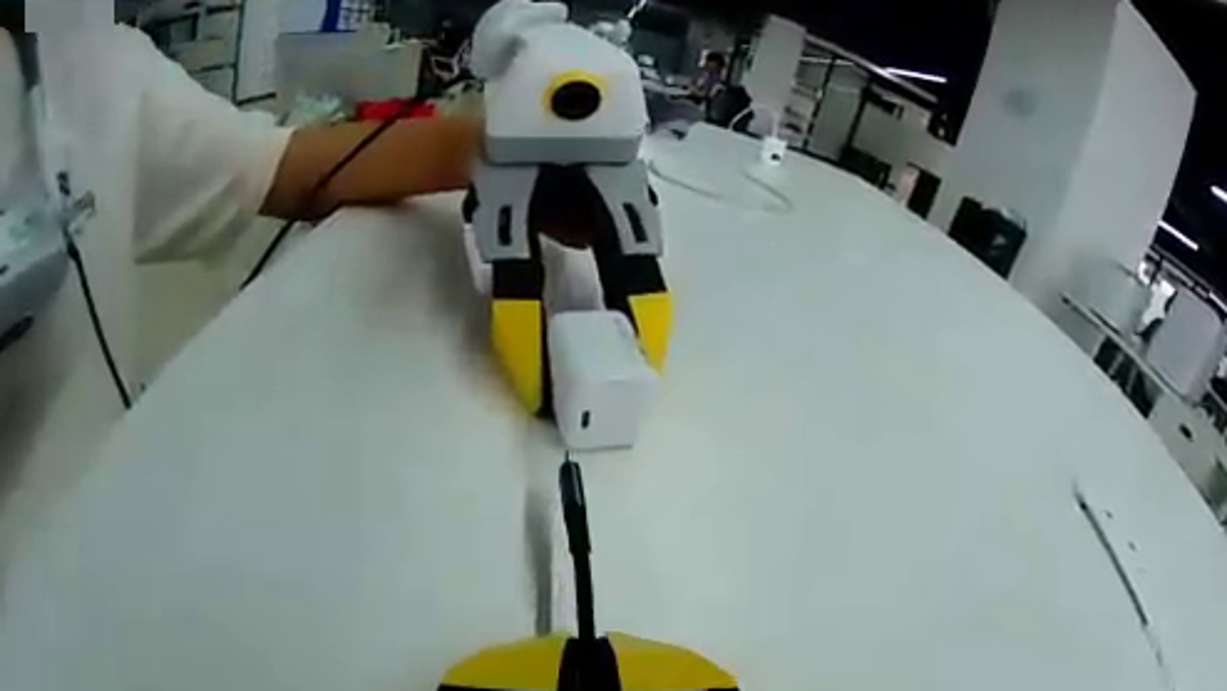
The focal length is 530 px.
End to end, the adapter near (597, 381) spans about 2.1 inches.
The adapter near (597, 381) measures 1.5 inches across.
